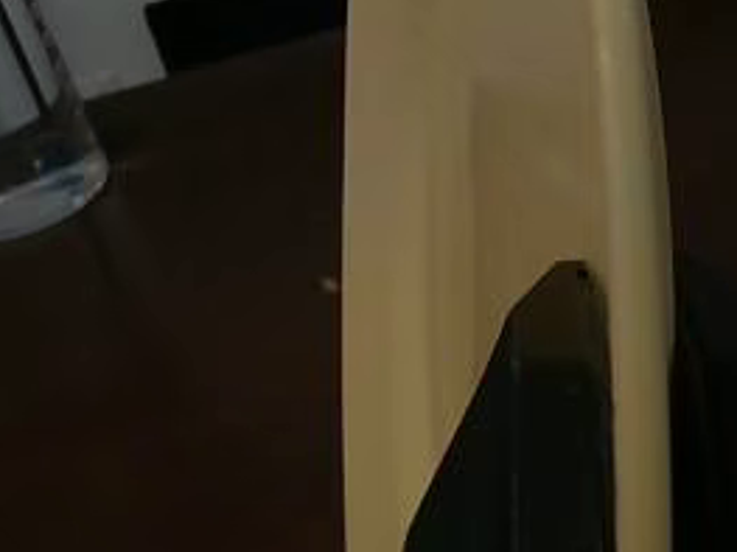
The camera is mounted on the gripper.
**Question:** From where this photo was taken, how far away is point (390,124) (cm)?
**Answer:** 22.0 centimetres

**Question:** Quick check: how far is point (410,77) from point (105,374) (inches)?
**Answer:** 9.0 inches

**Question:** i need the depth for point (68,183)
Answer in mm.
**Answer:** 518 millimetres

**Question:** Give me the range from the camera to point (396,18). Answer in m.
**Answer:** 0.211 metres

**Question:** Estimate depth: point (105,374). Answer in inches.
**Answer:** 16.0 inches

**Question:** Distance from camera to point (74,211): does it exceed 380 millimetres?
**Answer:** Yes

